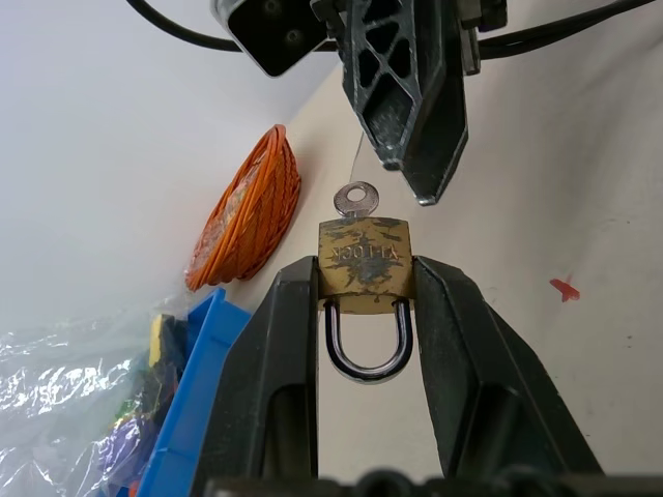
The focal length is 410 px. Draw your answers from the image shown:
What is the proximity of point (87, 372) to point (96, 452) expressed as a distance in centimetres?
9.3

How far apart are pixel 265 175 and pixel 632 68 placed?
377 millimetres

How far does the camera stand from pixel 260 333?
0.069 meters

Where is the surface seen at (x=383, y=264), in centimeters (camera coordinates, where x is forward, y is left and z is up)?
(9.5, -1.3, -0.3)

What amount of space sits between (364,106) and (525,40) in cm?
13.7

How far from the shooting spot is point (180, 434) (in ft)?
1.271

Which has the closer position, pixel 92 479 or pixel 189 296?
pixel 92 479

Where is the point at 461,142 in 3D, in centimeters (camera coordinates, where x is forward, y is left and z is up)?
(11.8, -3.9, 3.2)

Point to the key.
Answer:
(356, 198)

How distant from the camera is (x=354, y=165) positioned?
0.434 meters

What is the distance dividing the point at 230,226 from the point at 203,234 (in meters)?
0.226

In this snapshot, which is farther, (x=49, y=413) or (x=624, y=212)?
(x=49, y=413)

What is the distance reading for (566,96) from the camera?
0.216 m

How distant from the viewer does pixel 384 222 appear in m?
0.101

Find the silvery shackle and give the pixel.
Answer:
[369,350]

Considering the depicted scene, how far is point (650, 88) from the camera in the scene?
173 millimetres

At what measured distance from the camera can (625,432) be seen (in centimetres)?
12.4

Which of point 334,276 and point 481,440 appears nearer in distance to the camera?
point 481,440

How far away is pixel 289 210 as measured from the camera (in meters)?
0.531

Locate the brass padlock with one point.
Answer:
(365,265)
